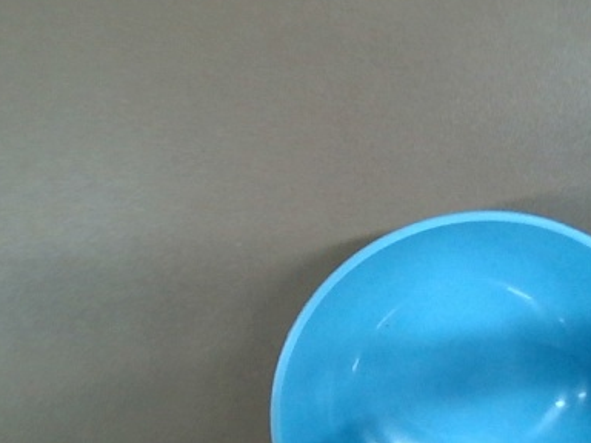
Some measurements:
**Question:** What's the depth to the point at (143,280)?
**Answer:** 9.8 inches, roughly.

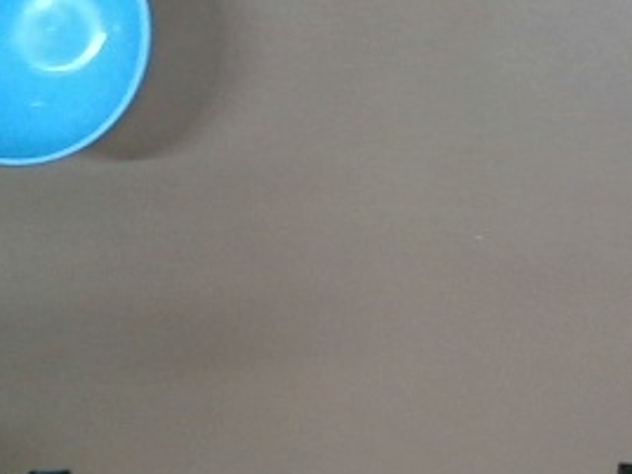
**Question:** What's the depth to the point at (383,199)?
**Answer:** 20.0 inches, roughly.

